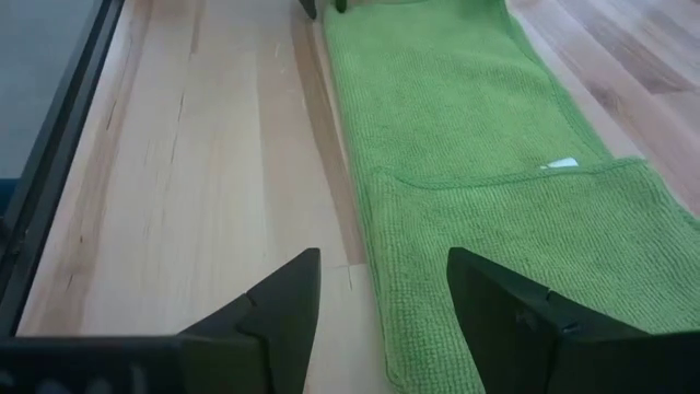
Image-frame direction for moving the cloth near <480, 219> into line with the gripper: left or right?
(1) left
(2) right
1
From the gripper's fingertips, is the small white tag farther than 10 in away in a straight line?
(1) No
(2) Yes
1
